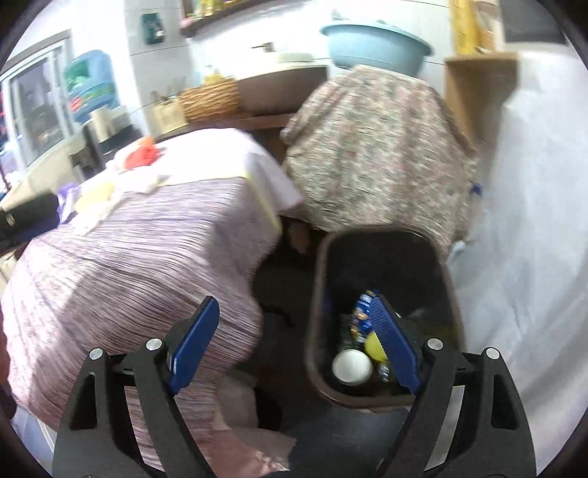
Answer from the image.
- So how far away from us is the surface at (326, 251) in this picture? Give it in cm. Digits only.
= 36.9
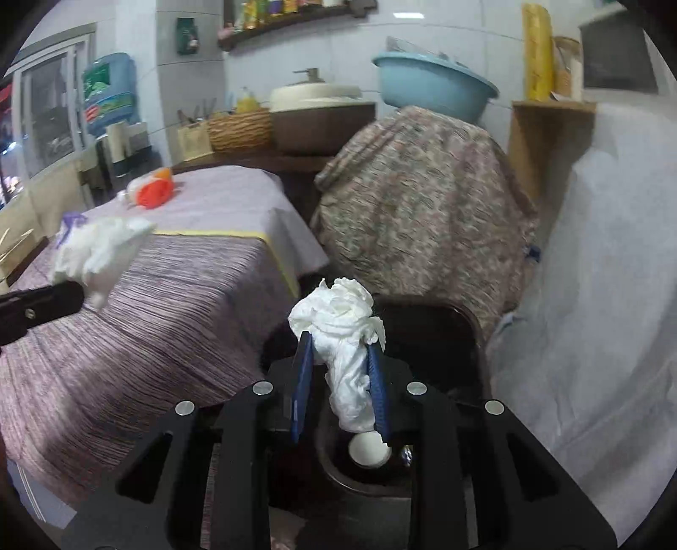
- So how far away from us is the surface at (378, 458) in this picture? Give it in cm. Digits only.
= 31.5
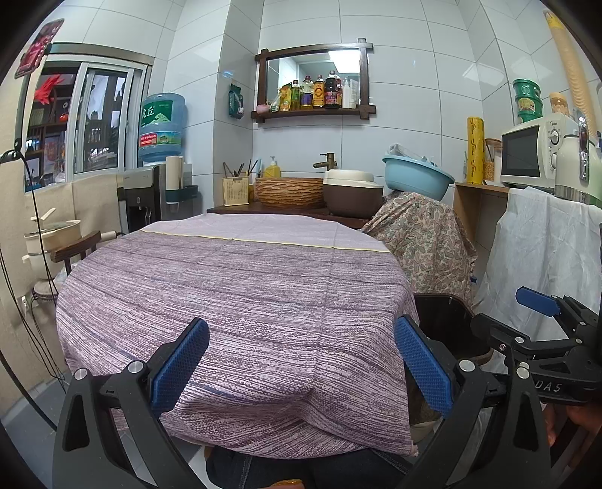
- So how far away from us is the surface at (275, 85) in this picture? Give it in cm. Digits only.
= 122.8
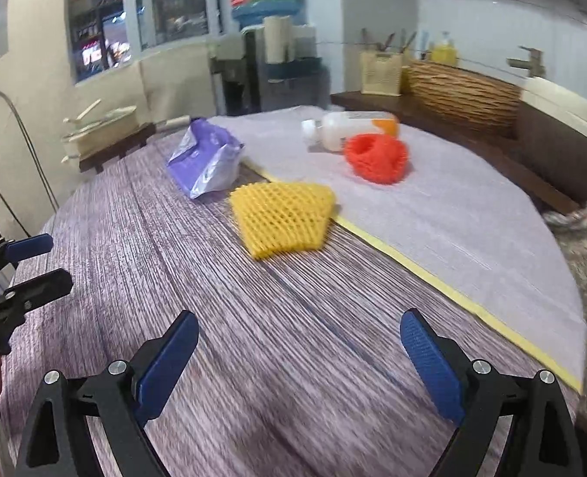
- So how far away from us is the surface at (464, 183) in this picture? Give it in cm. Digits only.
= 29.8
